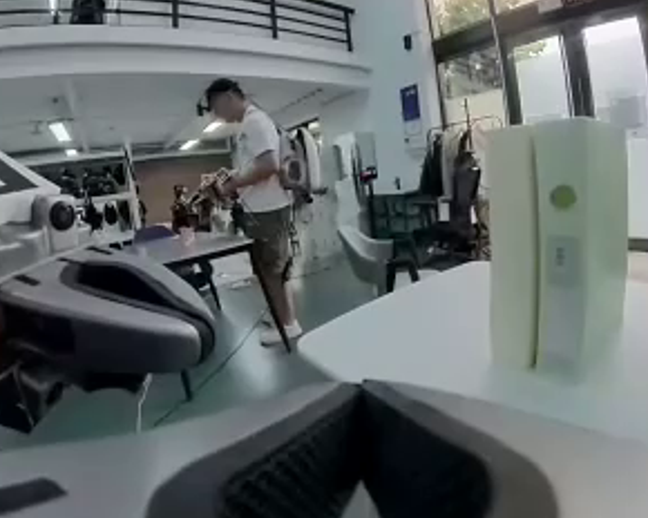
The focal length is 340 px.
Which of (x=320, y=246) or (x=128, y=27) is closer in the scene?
(x=128, y=27)

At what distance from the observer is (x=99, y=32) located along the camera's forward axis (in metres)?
2.409

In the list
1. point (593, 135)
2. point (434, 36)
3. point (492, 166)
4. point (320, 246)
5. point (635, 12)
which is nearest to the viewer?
point (593, 135)

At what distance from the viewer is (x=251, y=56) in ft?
11.102

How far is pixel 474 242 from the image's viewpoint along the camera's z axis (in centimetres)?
293.8

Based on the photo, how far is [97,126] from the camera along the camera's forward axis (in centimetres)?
452.2

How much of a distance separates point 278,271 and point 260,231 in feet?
0.876

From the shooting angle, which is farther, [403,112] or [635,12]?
[403,112]

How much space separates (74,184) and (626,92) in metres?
5.459

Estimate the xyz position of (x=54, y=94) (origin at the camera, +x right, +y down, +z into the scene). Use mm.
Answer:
(-3292, -1832, 3193)

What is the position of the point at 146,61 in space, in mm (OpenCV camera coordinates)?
(-1795, -1872, 2781)

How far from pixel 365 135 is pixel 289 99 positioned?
150.9cm

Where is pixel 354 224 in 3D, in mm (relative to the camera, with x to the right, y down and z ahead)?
(428, -492, 4755)

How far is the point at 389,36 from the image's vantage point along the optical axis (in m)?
3.869

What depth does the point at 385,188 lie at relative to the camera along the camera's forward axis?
466.7cm

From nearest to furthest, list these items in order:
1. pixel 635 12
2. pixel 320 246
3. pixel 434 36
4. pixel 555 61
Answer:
pixel 635 12 < pixel 555 61 < pixel 434 36 < pixel 320 246

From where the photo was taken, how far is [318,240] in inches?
209.46

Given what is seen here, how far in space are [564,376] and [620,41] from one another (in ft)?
12.117

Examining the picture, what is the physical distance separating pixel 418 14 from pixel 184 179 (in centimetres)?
574.3

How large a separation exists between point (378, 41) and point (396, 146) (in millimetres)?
1542

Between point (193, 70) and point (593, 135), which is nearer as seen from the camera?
point (593, 135)

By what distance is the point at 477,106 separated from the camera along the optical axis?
3.492 metres

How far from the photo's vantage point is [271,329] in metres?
2.397
